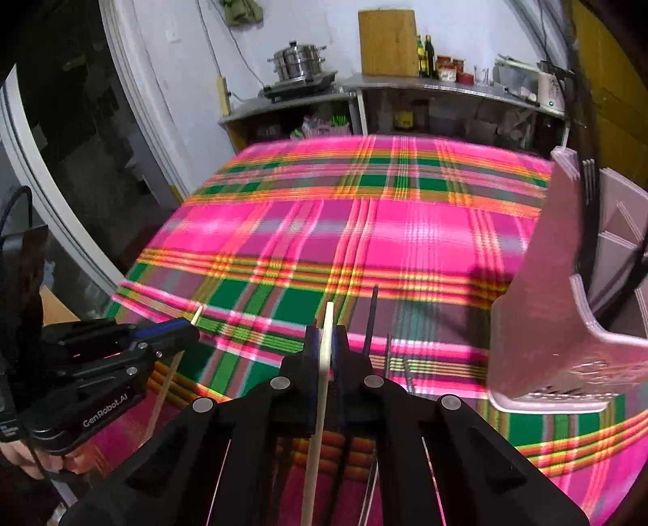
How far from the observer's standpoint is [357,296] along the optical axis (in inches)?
8.20

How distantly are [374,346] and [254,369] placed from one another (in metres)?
0.095

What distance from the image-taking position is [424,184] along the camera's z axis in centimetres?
29.4

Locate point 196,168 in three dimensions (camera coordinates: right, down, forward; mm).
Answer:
(-646, -532, 1084)

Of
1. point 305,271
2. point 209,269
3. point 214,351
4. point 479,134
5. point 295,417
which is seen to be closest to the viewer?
point 295,417

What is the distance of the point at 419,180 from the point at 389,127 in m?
1.155

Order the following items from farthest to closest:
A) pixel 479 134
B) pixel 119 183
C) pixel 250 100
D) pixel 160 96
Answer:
pixel 119 183, pixel 250 100, pixel 479 134, pixel 160 96

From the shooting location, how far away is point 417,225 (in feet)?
0.808

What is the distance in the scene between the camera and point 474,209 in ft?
0.813

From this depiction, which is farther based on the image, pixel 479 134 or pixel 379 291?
pixel 479 134

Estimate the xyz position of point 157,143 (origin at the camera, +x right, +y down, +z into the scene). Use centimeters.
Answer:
(-81.3, -63.4, 90.6)

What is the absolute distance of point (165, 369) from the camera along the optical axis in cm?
19.5

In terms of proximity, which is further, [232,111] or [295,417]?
[232,111]

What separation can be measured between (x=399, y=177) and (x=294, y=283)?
21.0cm

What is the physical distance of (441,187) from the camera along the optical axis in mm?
284

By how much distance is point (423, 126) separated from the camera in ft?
3.717

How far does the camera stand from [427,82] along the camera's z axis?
809 millimetres

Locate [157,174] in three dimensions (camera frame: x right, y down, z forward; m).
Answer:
(-1.234, -0.732, 1.458)

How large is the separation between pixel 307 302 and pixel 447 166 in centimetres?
29.5

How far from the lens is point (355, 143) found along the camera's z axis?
0.425 metres

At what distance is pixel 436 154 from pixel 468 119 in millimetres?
1111
